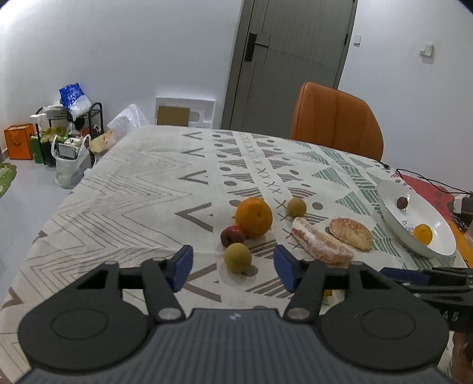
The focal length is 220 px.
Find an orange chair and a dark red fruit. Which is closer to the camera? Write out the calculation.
Orange chair: at (337, 121), depth: about 78.4 cm
Dark red fruit: at (232, 236), depth: about 21.8 cm
Depths: 21.8 < 78.4
Closer: dark red fruit
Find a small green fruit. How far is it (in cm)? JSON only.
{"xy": [238, 257], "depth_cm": 19.6}
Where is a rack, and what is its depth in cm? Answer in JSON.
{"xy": [99, 117], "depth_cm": 146.1}
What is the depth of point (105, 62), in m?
1.241
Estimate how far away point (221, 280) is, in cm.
19.3
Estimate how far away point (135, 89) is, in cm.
141.8
